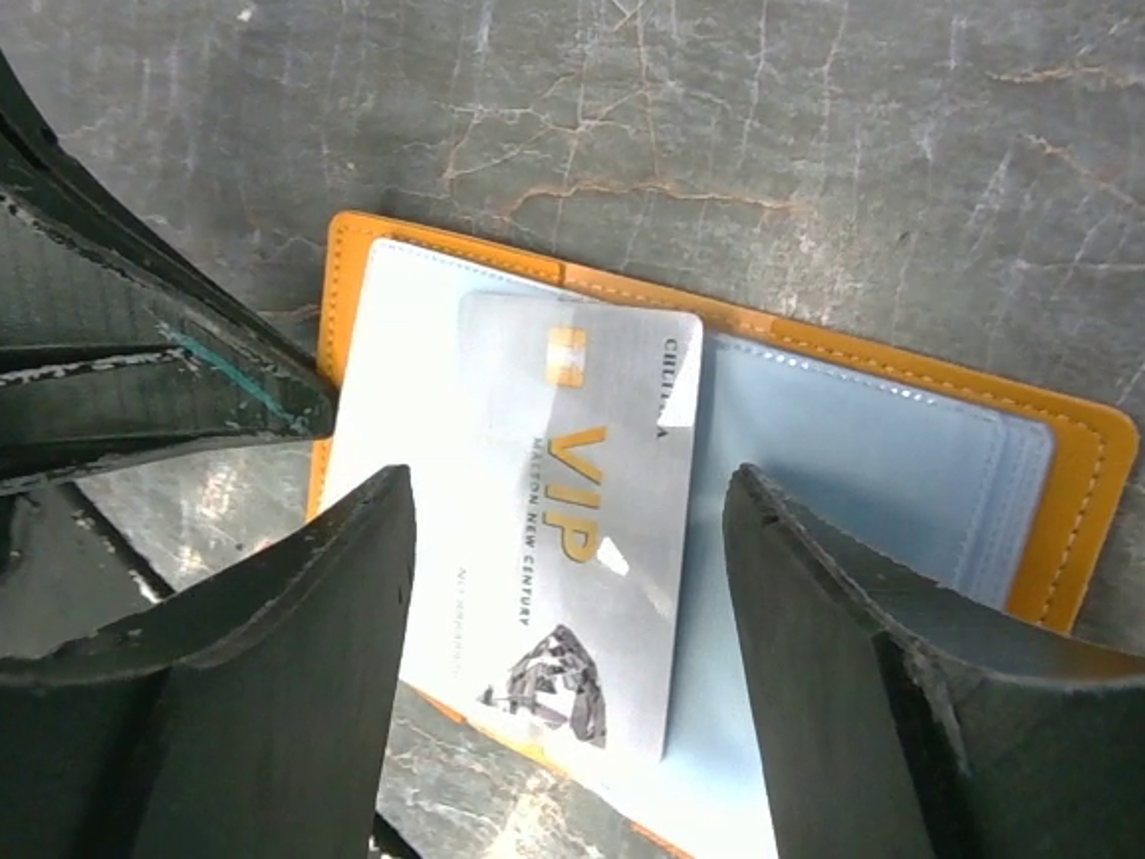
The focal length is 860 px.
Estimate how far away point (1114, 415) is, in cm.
12.7
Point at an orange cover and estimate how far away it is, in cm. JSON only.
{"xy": [1094, 431], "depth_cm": 12.8}
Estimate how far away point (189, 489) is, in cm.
24.8
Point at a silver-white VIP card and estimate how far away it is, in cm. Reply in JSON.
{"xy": [580, 371], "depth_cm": 16.4}
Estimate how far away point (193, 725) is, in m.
0.063
